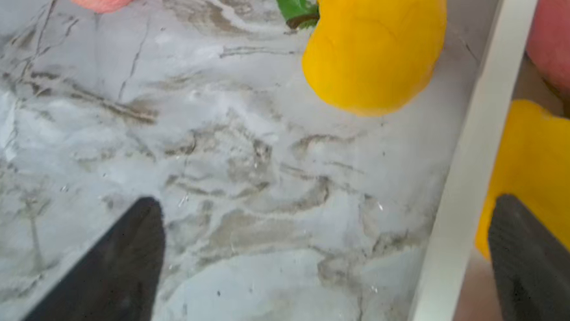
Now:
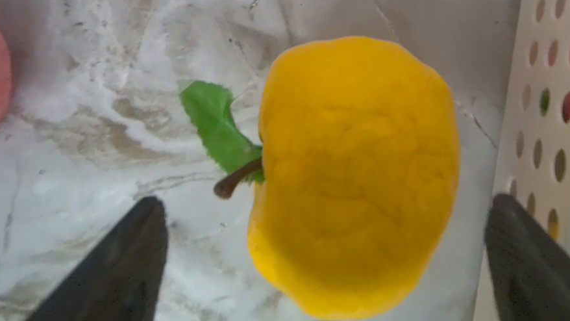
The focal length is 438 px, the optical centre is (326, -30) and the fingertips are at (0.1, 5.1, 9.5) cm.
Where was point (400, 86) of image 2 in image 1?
out of view
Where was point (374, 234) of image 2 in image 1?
[384, 45]
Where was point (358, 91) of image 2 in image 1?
out of view
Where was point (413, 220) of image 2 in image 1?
[408, 45]
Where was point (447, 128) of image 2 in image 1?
[437, 3]
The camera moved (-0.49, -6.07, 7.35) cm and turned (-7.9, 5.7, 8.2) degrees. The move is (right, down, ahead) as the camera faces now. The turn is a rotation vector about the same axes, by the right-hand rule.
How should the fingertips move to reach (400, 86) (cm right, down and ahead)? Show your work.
In image 1: out of view, so can't triangulate
Depth ≈ 12.1 cm
Right of the camera ≈ 2.0 cm
Down from the camera ≈ 3.0 cm
From the fingertips = (right, down, depth) − fingertips = (2.0, 3.0, 12.1) − (0.1, 5.1, 9.5) = (1.9, -2.1, 2.6) cm
Between the fingers? no
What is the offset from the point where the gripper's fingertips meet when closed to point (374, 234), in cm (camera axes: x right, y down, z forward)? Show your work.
In image 1: (384, 45)
Lens distortion: small
Without the rotation = (384, 45) rotated by (7.9, -5.7, -8.2) degrees = (345, -22)
Disparity in y = -22 − 234 = -256 px
Pixels from centre = -22 − (-30) = 8 px
Depth = (focal length × move down − pixels from centre × move ahead) ÷ disparity = (438 × (-6.07) − 8 × 7.35) ÷ (-256) = (-2658.66 − 58.8) ÷ (-256) = -2717.46 ÷ (-256) = 10.6 cm
Right of the camera ≈ 1.1 cm
Down from the camera ≈ 6.0 cm
From the fingertips = (right, down, depth) − fingertips = (1.1, 6.0, 10.6) − (0.1, 5.1, 9.5) = (1.0, 0.9, 1.1) cm
Between the fingers? maybe
